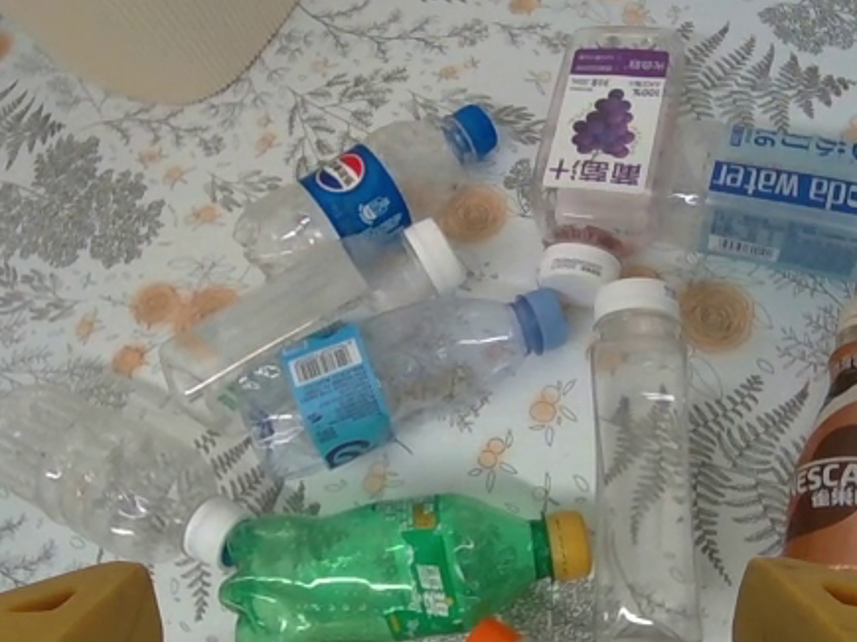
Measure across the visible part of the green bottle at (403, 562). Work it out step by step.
Physical size: about 5.7 cm
Endpoints: (396, 502), (412, 637)
Size in the image = sqrt((412 - 396)^2 + (637 - 502)^2) = 136 px
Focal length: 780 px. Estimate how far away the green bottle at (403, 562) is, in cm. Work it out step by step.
Distance = focal length * physical size / size in the image = 780 * 5.7 / 136 = 32.7 cm
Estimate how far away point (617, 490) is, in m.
0.312
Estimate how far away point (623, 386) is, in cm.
33.1
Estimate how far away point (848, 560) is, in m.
0.284
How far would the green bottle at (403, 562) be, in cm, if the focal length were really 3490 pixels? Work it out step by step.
Distance = focal length * physical size / size in the image = 3490 * 5.7 / 136 = 146.3 cm
